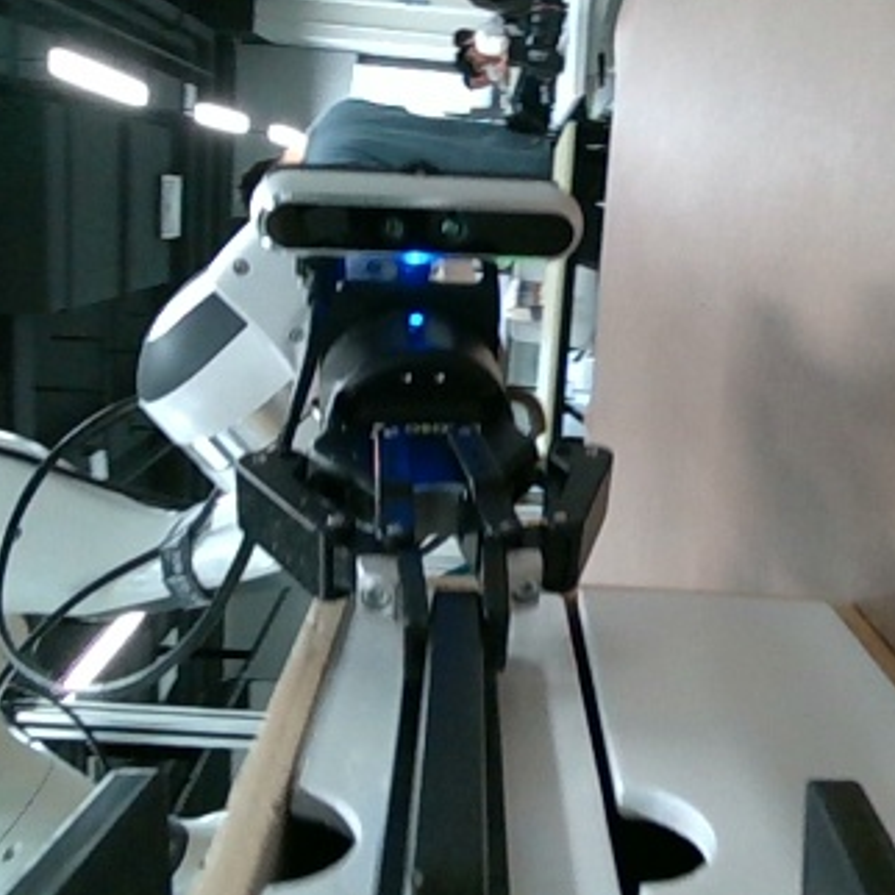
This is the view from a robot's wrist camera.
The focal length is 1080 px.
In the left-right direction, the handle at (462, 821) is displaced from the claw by 0.3 inches to the left.
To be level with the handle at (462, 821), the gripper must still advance 1.1 inches.
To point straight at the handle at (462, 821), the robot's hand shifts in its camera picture down.
